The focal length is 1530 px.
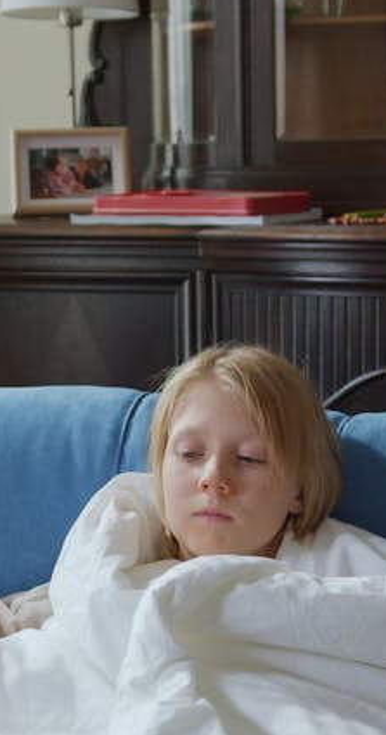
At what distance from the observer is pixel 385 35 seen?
9.34 ft

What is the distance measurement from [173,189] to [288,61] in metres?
0.33

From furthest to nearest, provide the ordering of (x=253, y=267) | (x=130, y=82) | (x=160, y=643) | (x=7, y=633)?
(x=130, y=82) > (x=253, y=267) > (x=7, y=633) > (x=160, y=643)

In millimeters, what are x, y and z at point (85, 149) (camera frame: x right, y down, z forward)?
(-214, -434, 3047)

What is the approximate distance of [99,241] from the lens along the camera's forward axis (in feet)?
8.93

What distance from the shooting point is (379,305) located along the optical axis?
253 cm

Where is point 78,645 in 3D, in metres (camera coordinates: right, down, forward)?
(-0.10, 0.25, 1.37)

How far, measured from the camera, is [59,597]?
57.2 inches

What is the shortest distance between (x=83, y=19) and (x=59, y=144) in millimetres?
306

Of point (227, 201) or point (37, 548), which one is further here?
point (227, 201)

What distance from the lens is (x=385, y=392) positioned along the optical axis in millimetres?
2597

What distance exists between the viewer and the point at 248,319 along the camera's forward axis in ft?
8.67

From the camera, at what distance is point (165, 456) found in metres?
1.51

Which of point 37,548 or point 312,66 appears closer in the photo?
point 37,548

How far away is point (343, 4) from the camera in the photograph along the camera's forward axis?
287 cm

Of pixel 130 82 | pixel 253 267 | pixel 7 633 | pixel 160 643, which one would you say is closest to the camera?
pixel 160 643

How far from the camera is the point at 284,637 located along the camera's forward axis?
1307 millimetres

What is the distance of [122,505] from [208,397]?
137 millimetres

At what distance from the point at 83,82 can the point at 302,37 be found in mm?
576

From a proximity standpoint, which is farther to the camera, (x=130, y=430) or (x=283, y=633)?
(x=130, y=430)

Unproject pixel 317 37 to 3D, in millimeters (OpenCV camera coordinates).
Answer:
(235, -623, 2888)

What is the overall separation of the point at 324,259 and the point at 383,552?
118 centimetres

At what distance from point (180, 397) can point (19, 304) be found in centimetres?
134
